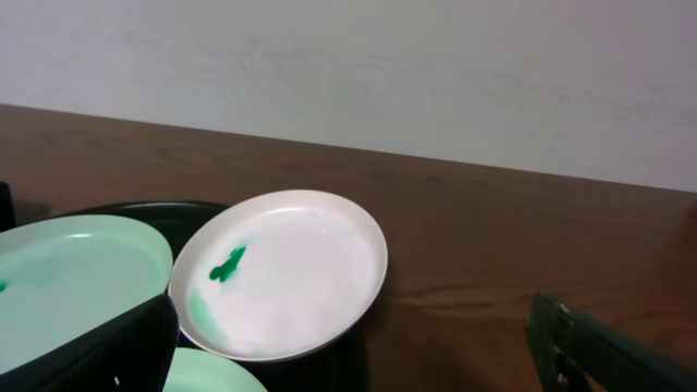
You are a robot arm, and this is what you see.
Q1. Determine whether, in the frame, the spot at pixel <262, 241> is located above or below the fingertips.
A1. above

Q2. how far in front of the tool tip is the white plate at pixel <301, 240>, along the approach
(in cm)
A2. 22.2 centimetres

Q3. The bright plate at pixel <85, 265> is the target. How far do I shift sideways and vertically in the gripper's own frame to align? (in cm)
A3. left 24.1 centimetres, down 12.2 centimetres

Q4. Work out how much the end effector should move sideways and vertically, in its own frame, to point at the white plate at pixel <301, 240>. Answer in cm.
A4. left 4.4 centimetres, down 11.2 centimetres

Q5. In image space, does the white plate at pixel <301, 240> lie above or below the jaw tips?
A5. above

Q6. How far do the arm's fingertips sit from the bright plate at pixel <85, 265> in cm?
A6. 33.3 centimetres

